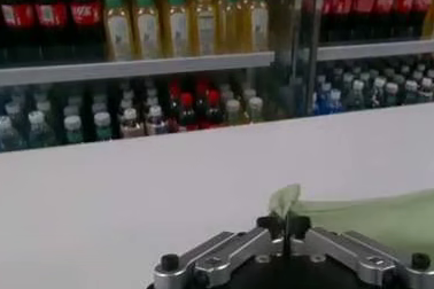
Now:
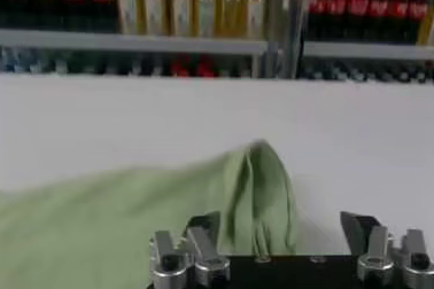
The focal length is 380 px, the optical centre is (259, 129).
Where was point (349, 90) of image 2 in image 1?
[417, 117]
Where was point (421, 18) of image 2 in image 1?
[426, 11]
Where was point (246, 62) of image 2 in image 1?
[243, 72]
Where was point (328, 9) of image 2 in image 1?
[335, 10]
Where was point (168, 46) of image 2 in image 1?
[164, 68]
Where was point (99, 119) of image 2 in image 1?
[169, 213]
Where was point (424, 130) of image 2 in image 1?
out of view
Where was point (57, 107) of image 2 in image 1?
[107, 200]
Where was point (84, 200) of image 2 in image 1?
out of view
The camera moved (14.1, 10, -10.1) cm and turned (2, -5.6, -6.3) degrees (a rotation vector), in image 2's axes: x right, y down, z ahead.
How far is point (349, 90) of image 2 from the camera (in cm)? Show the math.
In image 1: (417, 117)
Lens distortion: small
With the camera's turn undone = (417, 117) rotated by (-2, 5.6, 6.3) degrees = (462, 150)
Disparity in x = 462 - 349 = 113 px
Pixels from centre = 462 - 259 = 203 px
Depth = (focal length * move right - pixels from centre * move ahead) / disparity = (380 * 14.1 - 203 * (-10.1)) / 113 = (5358 - (-2050.3)) / 113 = 7408.3 / 113 = 65.6 cm
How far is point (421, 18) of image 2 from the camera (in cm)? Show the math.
In image 1: (426, 11)
Lens distortion: small
With the camera's turn undone = (426, 11) rotated by (-2, 5.6, 6.3) degrees = (483, 42)
Disparity in x = 483 - 421 = 62 px
Pixels from centre = 483 - 259 = 224 px
Depth = (focal length * move right - pixels from centre * move ahead) / disparity = (380 * 14.1 - 224 * (-10.1)) / 62 = (5358 - (-2262.4)) / 62 = 7620.4 / 62 = 122.9 cm
